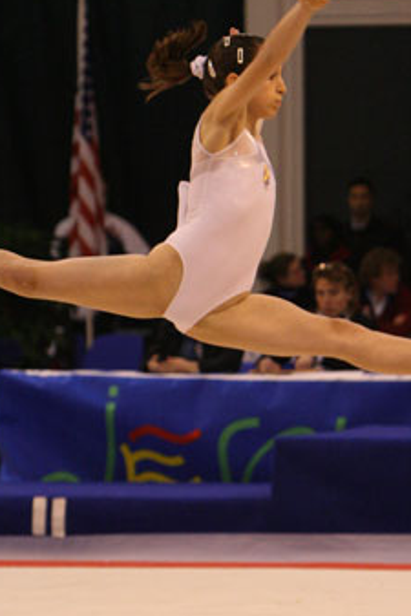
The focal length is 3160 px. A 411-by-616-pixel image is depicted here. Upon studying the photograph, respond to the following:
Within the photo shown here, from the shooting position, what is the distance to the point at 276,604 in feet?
34.5

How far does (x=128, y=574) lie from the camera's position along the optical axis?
37.7ft

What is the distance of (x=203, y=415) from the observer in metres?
14.5

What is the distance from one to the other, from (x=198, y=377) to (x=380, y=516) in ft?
6.11

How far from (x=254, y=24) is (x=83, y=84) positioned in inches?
79.9

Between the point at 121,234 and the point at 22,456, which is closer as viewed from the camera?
the point at 22,456

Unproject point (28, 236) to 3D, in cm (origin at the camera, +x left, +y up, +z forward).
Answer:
(117, 47, 2086)

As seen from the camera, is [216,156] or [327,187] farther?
[327,187]

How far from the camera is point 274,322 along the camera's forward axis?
27.5 feet

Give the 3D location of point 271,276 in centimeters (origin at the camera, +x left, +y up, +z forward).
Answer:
(-38, 18, 1841)

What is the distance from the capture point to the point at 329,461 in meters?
12.9

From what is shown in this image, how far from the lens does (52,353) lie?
19.8m

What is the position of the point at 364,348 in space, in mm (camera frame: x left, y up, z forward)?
(-416, -105, 8290)

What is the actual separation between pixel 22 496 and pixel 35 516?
12 cm

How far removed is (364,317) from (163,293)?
699 cm

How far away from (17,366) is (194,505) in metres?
7.20

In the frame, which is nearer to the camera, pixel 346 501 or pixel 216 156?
pixel 216 156

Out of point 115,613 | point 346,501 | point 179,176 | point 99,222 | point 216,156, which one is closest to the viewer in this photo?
point 216,156

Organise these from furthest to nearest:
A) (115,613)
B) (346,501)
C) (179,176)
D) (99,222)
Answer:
(179,176), (99,222), (346,501), (115,613)

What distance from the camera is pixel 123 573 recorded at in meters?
11.6

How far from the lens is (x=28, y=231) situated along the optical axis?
69.0ft

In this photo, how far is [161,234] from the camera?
82.9 feet

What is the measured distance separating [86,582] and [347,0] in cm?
1117
